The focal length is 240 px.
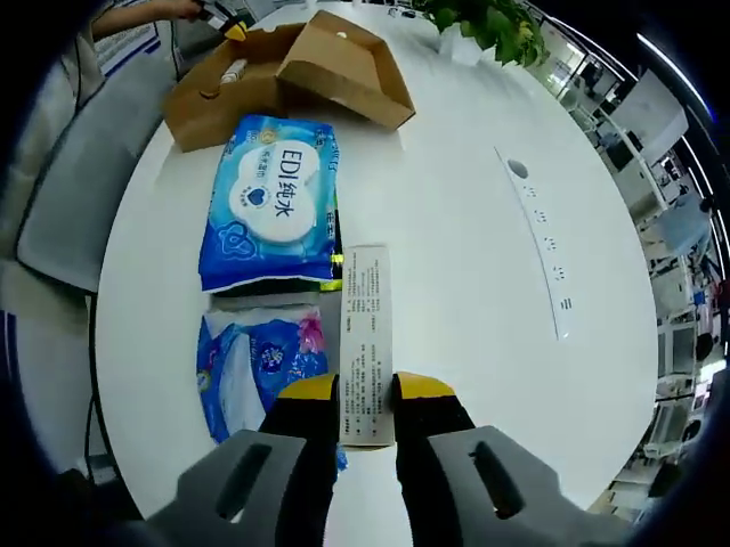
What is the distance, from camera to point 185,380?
0.15 m

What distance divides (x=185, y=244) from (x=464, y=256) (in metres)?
0.29

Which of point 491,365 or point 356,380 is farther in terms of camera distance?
point 491,365

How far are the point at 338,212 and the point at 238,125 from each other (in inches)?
5.60

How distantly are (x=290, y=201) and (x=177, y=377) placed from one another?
0.634ft

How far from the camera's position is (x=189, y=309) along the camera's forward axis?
0.577 feet

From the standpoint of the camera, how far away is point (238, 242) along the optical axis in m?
0.16

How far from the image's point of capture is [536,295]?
0.23 metres

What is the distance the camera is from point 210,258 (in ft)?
0.48

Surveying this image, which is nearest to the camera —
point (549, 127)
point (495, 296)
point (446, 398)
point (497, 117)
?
point (446, 398)

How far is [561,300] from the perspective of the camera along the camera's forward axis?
22.9 centimetres

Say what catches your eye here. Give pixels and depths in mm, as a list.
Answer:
- slim printed carton (367, 342): 119 mm
- blue wipes pack (274, 205): 173 mm

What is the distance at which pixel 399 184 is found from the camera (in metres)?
0.25

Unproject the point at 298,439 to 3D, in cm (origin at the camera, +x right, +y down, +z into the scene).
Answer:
(-2.0, 5.0, 5.6)

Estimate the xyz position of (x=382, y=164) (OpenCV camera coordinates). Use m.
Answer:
(0.018, -0.118, 0.253)

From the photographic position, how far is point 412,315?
7.95 inches

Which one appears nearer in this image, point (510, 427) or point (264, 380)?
point (264, 380)

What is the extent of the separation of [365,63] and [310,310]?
0.42 metres
